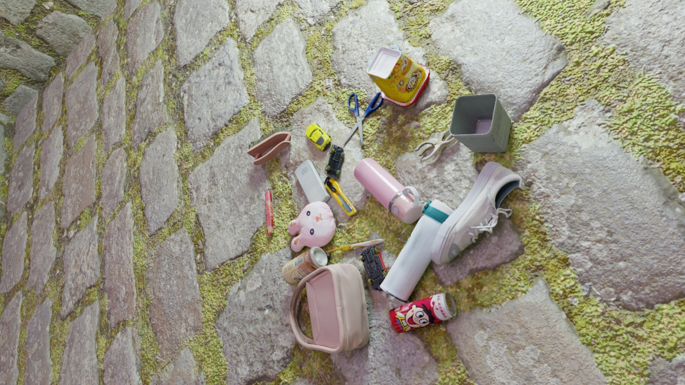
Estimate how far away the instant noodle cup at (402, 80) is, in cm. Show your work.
Edge pixels: (369, 61), (421, 92)
Real size parallel to the image plane ≈ 14.9 cm
Size in pixels = √((421 - 369)² + (92 - 61)²) = 61 px
Focal length ≈ 490 px
Distance = focal length × real size / size in pixels = 490 × 14.9 / 61 = 119.7 cm
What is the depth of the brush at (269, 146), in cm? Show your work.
Edge pixels: (252, 156), (289, 132)
Real size parallel to the image plane ≈ 13.2 cm
Size in pixels = √((289 - 252)² + (156 - 132)²) = 44 px
Distance = focal length × real size / size in pixels = 490 × 13.2 / 44 = 147.0 cm
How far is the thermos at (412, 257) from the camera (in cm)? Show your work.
Edge pixels: (444, 203), (392, 296)
Real size parallel to the image plane ≈ 22.9 cm
Size in pixels = √((444 - 392)² + (296 - 203)²) = 107 px
Distance = focal length × real size / size in pixels = 490 × 22.9 / 107 = 104.9 cm
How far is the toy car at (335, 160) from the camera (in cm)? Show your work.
Edge pixels: (339, 146), (331, 177)
Real size parallel to the image plane ≈ 8.5 cm
Size in pixels = √((339 - 331)² + (177 - 146)²) = 32 px
Distance = focal length × real size / size in pixels = 490 × 8.5 / 32 = 130.2 cm
